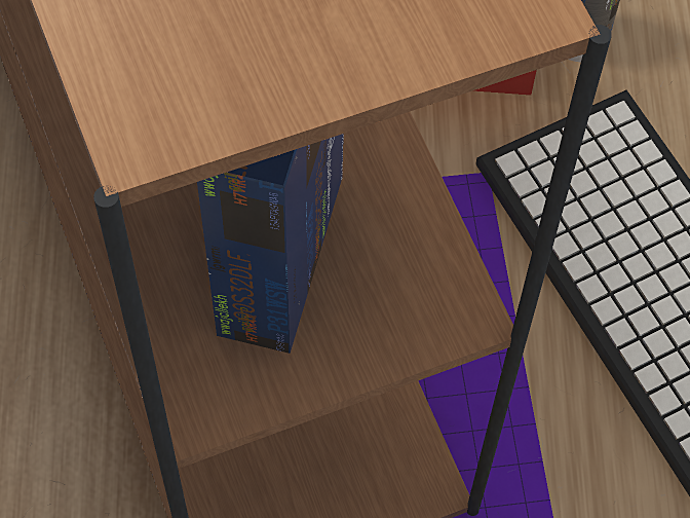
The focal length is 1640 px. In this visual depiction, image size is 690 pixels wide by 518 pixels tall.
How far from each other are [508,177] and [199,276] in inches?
15.55

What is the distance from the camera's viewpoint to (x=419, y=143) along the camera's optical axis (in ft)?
2.930

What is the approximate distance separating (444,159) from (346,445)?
0.786 feet

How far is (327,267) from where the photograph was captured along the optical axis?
85.8 cm

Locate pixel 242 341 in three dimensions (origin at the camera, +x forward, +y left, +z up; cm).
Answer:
(83.6, 5.2, -4.2)

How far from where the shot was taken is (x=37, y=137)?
3.949 feet

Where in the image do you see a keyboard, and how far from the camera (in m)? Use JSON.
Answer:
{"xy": [681, 320], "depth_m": 1.138}

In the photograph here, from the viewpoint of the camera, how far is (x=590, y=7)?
1192 millimetres

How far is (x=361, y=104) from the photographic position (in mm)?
587

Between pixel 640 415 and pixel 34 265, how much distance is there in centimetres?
43.6

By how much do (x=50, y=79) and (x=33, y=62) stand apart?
0.051 feet

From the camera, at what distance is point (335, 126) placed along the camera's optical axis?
587 millimetres

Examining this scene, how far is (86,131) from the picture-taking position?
580mm

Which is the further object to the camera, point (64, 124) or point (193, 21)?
point (64, 124)

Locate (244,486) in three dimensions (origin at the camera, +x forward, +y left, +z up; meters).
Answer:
(1.085, 0.066, -0.150)

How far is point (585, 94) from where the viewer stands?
630 mm

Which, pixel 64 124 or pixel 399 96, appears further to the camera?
pixel 64 124
